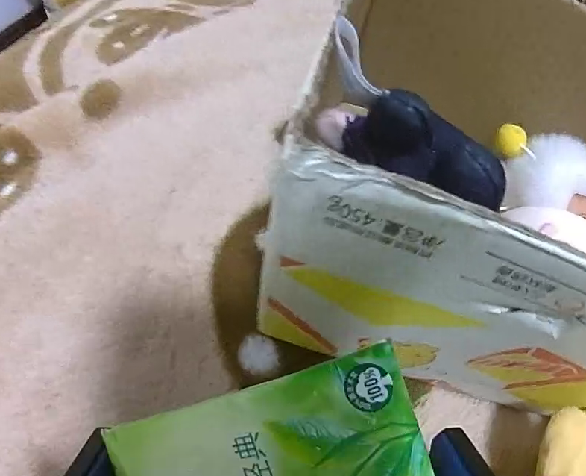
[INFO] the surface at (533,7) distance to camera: 6 inches
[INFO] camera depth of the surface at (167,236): 8 inches
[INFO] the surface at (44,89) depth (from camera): 11 inches
